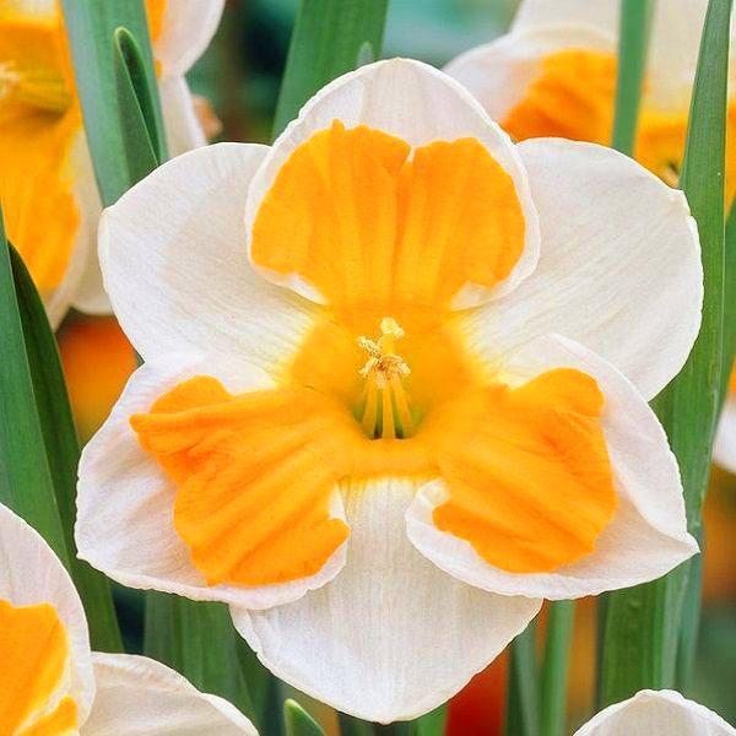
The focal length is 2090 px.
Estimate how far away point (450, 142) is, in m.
0.316
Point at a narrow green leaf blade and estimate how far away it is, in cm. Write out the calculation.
Position in the image: (63, 455)
Endpoints: (11, 249), (107, 650)
Size in pixels = √((107 − 11)² + (650 − 249)²) = 412 px
Physical size ≈ 6.8 cm
Distance from the camera = focal length × physical size ÷ size in pixels = 2090 × 6.8 ÷ 412 = 34.5 cm
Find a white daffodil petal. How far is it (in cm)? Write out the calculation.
Position in the image: (385, 622)
Endpoints: (245, 637), (537, 602)
Size in pixels = √((537 − 245)² + (637 − 602)²) = 294 px
Physical size ≈ 4.2 cm
Distance from the camera = focal length × physical size ÷ size in pixels = 2090 × 4.2 ÷ 294 = 29.9 cm
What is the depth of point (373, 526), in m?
0.309
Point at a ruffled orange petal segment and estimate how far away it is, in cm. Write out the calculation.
Position in the image: (389, 221)
Endpoints: (256, 216), (524, 223)
Size in pixels = √((524 − 256)² + (223 − 216)²) = 268 px
Physical size ≈ 4.1 cm
Distance from the camera = focal length × physical size ÷ size in pixels = 2090 × 4.1 ÷ 268 = 32.0 cm
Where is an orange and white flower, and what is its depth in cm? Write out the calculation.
Position in the image: (390, 388)
Endpoints: (160, 589), (631, 162)
Size in pixels = √((631 − 160)² + (589 − 162)²) = 636 px
Physical size ≈ 9.5 cm
Distance from the camera = focal length × physical size ÷ size in pixels = 2090 × 9.5 ÷ 636 = 31.2 cm
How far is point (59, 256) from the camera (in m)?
0.381
